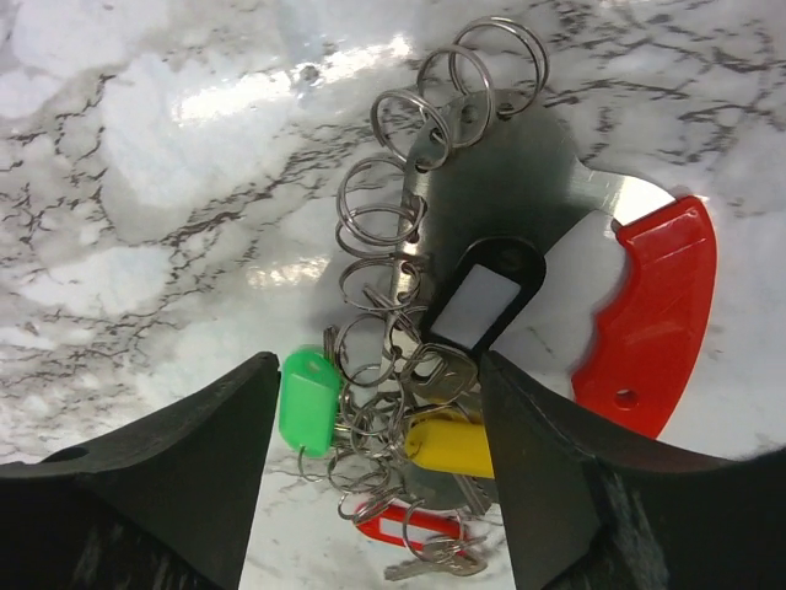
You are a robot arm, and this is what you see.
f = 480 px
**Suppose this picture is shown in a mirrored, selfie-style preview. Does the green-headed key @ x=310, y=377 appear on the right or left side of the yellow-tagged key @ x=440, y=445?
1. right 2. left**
1. right

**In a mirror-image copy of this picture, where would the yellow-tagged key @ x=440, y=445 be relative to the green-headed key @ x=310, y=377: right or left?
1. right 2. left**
2. left

